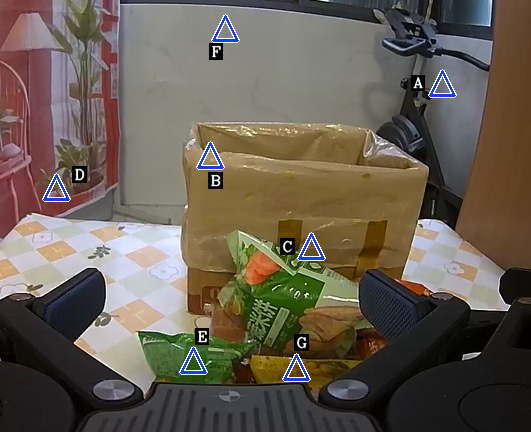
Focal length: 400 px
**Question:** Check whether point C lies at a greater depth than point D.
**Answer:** No

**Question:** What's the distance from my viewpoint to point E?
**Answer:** 36.5 cm

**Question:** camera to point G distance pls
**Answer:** 38.5 cm

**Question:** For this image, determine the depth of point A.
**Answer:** 172.6 cm

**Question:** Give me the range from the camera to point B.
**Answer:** 43.5 cm

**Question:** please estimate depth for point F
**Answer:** 167.7 cm

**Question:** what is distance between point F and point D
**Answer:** 103.0 cm

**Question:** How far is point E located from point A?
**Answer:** 181.7 cm

